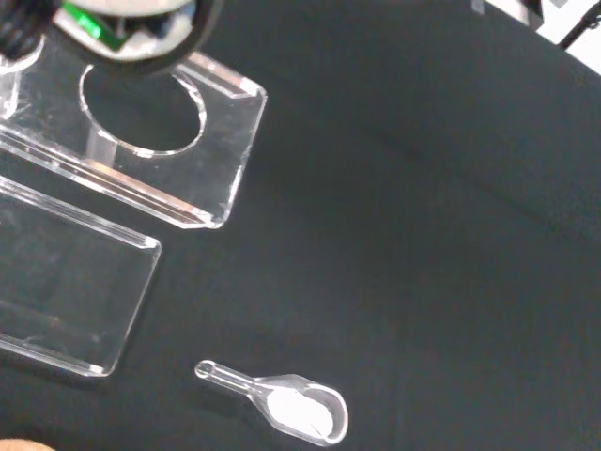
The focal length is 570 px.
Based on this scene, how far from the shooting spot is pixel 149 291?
37.2cm

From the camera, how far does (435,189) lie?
55.2 centimetres

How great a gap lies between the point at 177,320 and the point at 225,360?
0.134ft

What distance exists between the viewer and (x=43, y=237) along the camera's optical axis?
1.166 feet

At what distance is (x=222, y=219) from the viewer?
20.8 cm

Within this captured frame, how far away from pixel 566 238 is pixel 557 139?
0.482ft

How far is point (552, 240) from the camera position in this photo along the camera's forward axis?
0.603 metres

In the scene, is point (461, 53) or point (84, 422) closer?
point (84, 422)

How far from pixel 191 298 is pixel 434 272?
0.730 feet

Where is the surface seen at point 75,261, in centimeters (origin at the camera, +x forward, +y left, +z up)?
(35.8, 14.1, -2.2)

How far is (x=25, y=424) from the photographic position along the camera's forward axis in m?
0.307

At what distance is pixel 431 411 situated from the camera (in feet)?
1.422

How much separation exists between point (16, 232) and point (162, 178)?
192 mm

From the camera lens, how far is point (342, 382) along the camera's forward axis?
1.338 ft

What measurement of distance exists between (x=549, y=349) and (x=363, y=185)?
0.741 ft

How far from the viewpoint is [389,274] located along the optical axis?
47.5 centimetres

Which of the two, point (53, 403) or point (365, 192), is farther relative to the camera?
point (365, 192)

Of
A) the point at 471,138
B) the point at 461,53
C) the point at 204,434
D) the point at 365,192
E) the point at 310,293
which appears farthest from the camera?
the point at 461,53

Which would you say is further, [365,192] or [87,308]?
[365,192]

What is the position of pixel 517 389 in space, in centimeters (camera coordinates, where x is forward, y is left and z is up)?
(48.4, -17.9, -13.6)

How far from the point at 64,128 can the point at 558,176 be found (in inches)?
23.60

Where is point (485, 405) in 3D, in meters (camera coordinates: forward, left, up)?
(0.460, -0.145, -0.143)

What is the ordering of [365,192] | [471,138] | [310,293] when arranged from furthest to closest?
[471,138], [365,192], [310,293]
